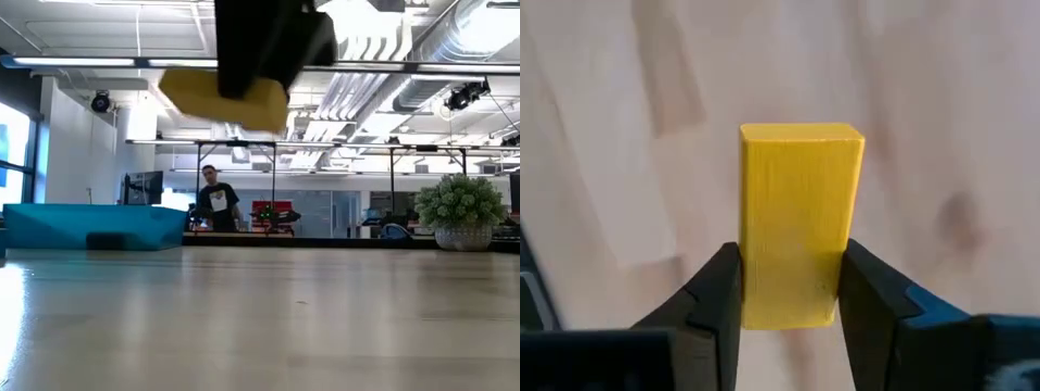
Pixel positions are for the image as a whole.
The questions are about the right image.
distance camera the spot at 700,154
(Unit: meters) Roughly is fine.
Roughly 0.20 m.

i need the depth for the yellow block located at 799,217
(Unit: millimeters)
Maybe 88 mm.

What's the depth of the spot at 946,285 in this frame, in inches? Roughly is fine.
Close to 8 in.

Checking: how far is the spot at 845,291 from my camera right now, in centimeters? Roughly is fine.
Somewhere near 8 cm.

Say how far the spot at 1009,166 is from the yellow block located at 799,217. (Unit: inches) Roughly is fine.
It comes to 6 in.

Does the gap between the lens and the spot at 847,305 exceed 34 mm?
Yes.

